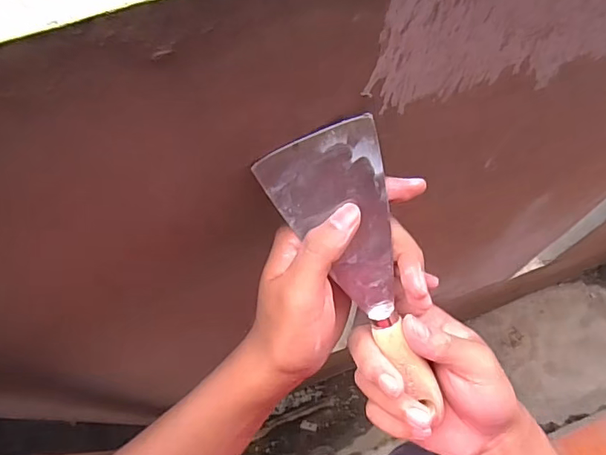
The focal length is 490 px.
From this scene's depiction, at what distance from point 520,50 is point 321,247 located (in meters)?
0.162

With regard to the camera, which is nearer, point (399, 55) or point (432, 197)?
point (399, 55)

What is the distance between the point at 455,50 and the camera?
0.861 feet

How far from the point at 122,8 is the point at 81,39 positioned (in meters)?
0.018

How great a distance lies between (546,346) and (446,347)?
4.468 ft

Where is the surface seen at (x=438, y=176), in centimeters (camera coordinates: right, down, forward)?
(11.1, -4.1, 40.2)

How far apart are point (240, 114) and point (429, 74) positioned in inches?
4.27

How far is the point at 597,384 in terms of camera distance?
148.0cm

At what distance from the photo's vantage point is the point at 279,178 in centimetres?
28.3

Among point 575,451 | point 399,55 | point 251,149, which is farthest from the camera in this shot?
point 575,451

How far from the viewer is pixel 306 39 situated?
8.47 inches

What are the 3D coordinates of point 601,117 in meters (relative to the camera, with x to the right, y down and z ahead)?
(0.257, -0.094, 0.425)

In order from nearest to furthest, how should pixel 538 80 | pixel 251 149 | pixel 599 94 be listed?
pixel 251 149, pixel 538 80, pixel 599 94

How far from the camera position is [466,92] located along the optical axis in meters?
0.306

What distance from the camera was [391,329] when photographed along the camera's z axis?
0.305m

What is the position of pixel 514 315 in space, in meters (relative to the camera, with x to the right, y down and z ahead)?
(0.646, 0.269, 1.508)

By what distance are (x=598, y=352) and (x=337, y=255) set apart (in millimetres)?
1570

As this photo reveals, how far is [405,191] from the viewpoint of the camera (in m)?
0.282

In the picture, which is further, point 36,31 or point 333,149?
point 333,149

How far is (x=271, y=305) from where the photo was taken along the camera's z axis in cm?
28.8

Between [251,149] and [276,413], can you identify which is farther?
[276,413]

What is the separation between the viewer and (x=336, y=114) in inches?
10.56

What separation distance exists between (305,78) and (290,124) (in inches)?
1.30
